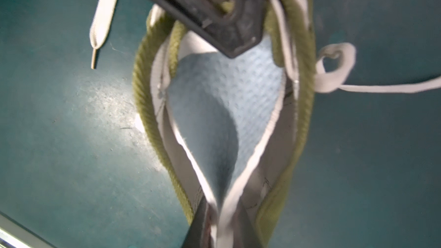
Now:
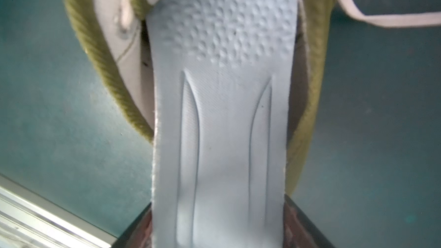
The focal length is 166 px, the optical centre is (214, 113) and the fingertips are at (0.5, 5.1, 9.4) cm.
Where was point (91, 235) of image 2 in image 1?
out of view
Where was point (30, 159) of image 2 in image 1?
out of view
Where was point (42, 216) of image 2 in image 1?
out of view
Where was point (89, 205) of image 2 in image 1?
[56, 223]
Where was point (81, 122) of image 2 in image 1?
[70, 133]
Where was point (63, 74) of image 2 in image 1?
[61, 83]
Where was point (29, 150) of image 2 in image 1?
[1, 157]
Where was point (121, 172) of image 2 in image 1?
[102, 189]
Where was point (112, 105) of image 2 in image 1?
[108, 121]
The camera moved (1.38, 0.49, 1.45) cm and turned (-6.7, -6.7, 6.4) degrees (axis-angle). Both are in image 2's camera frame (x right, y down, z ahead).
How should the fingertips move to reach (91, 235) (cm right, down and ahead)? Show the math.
Same point in image 1: out of view, so can't triangulate
Estimated depth: about 21.6 cm
Right of the camera: about -16.1 cm
Down from the camera: about 14.9 cm
Offset = (right, down, depth) - fingertips = (-16.1, 14.9, 21.6) - (0.5, 5.1, 9.4) = (-16.6, 9.8, 12.2) cm
Would the fingertips close on that exact spot? no
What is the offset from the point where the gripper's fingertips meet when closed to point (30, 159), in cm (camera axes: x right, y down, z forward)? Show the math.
Same point in image 1: out of view, so can't triangulate
Estimated depth: about 19.2 cm
Right of the camera: about -21.4 cm
Down from the camera: about 5.0 cm
Offset = (right, down, depth) - fingertips = (-21.4, 5.0, 19.2) - (0.5, 5.1, 9.4) = (-21.9, -0.1, 9.8) cm
Would the fingertips close on that exact spot? no
